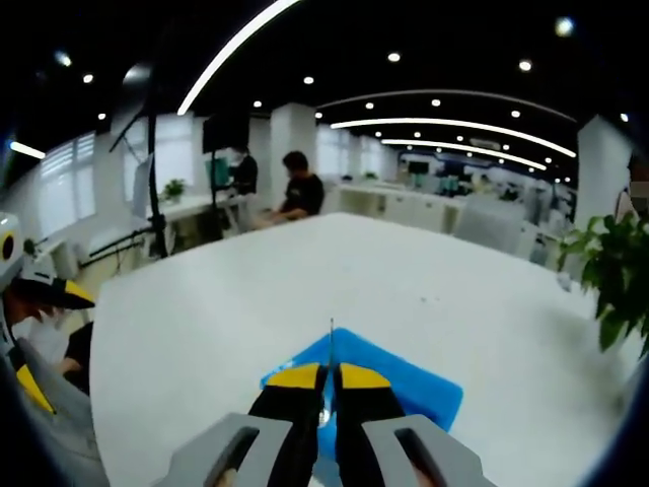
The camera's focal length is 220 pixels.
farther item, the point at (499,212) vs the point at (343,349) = The point at (499,212)
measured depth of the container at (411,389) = 0.2 m
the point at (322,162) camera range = 4.9 m
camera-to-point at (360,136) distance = 5.2 m
